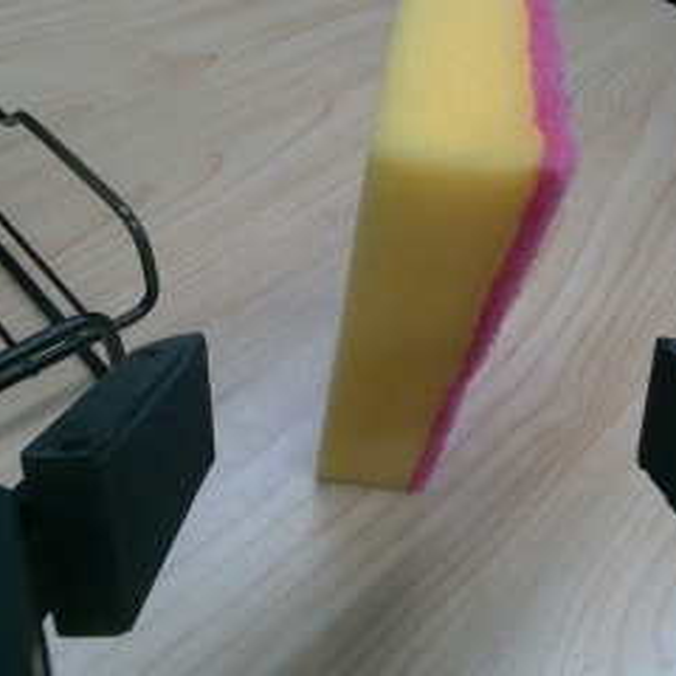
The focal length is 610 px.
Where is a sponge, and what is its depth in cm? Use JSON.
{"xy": [471, 161], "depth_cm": 8.4}
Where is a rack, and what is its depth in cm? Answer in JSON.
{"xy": [77, 328], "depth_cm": 13.4}
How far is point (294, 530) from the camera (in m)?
0.16
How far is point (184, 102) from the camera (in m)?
0.27
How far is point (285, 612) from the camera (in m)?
0.15
